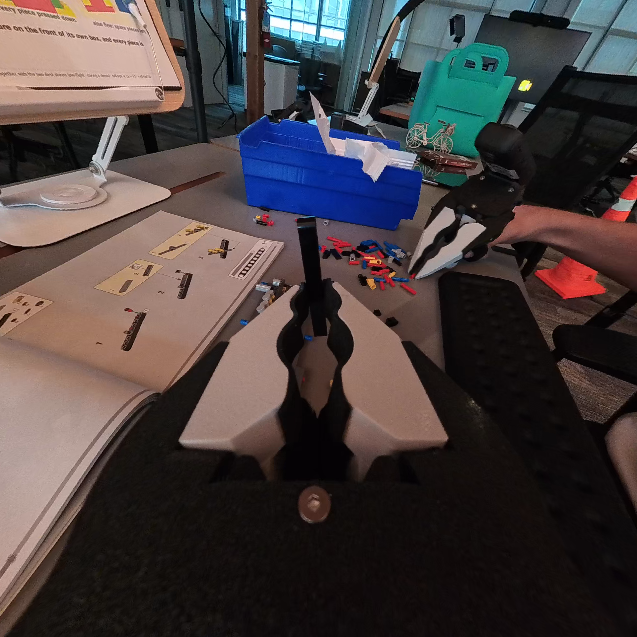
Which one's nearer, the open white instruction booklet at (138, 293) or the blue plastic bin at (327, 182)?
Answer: the open white instruction booklet
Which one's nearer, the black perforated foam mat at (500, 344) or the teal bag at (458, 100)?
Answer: the black perforated foam mat
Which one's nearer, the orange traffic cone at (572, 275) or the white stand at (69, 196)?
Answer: the white stand
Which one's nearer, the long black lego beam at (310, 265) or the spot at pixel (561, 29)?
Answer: the long black lego beam at (310, 265)
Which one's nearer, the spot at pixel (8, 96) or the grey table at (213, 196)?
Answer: the spot at pixel (8, 96)
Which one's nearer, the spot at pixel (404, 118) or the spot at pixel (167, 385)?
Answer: the spot at pixel (167, 385)
